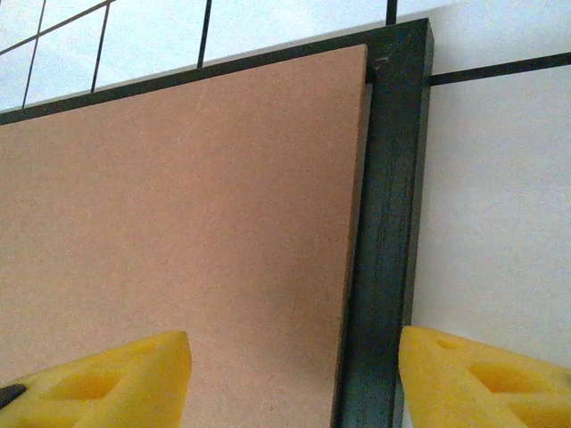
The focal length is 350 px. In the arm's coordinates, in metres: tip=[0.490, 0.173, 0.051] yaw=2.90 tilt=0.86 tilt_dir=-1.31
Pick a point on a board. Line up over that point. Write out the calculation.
Board: at (179, 214)
Where the gripper would land: (328, 341)
Error right in the image ≈ -0.067 m
Error up in the image ≈ 0.052 m
Image right, in the arm's axes = (cos(yaw), sin(yaw)) = (cos(2.90), sin(2.90)) = (-0.971, 0.239)
Image up, in the arm's axes = (-sin(yaw), cos(yaw)) = (-0.239, -0.971)
Move = error right × image right + error up × image up = -0.067 × (-0.971, 0.239) + 0.052 × (-0.239, -0.971) = (0.053, -0.067) m
Goal = tip + move = (0.490, 0.173) + (0.053, -0.067) = (0.543, 0.106) m
Length of the move = √(0.053² + (-0.067)²) = 0.085 m
Lined up before moving (within 0.02 m)? 0.085 ≥ 0.02, so no
